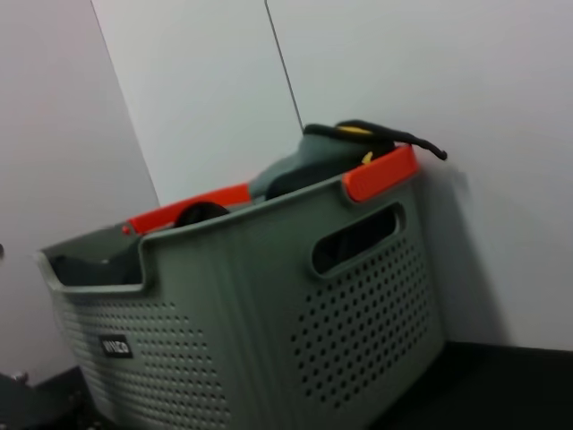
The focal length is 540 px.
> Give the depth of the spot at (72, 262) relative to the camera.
54.7 centimeters
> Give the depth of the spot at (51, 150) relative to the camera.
82.7 centimeters
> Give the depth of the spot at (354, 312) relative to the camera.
41.6 centimeters
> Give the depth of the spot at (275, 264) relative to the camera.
36.7 centimeters
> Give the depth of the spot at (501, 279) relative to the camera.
48.2 centimeters
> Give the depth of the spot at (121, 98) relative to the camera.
90.6 centimeters
